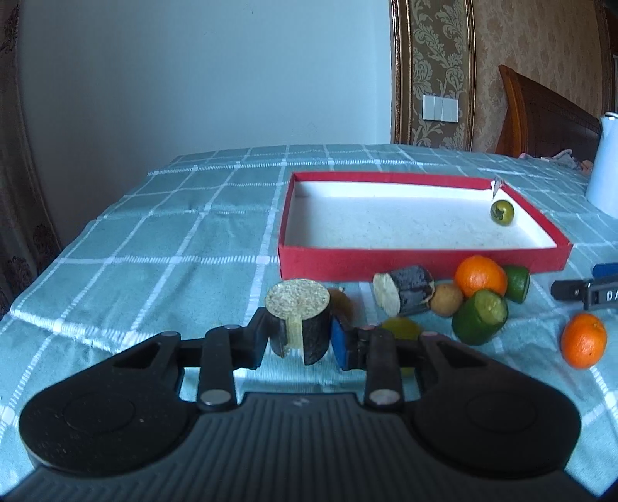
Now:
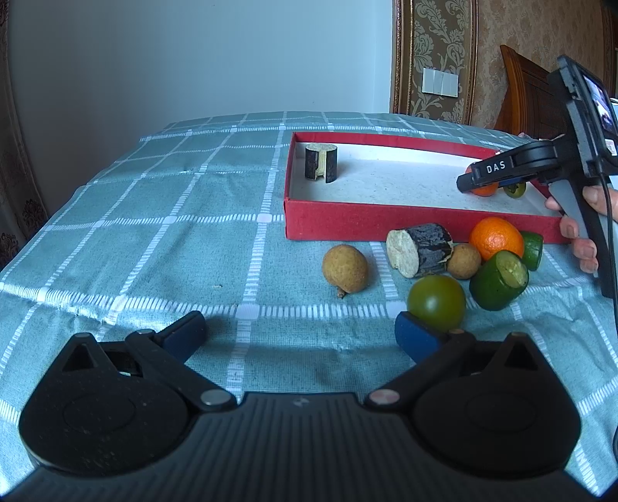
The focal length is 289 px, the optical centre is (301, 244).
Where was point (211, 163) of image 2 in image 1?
[214, 202]
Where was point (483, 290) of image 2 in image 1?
[463, 327]
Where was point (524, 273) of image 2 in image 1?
[503, 309]
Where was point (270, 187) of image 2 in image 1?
[269, 228]
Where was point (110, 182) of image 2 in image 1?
[119, 218]
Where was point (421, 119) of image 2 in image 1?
[421, 148]
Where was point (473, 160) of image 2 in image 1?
[470, 191]
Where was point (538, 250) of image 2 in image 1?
[524, 283]
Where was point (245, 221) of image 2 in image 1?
[245, 263]
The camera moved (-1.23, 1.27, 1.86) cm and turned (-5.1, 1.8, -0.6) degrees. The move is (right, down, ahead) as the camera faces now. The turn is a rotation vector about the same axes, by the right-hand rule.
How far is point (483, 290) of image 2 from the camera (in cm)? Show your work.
Match in image 1: (463, 327)
Lens distortion: too large to triangulate
Estimated depth: about 15.3 cm
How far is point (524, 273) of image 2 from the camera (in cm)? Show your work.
Match in image 1: (503, 309)
Lens distortion: too large to triangulate
Estimated depth: about 14.1 cm
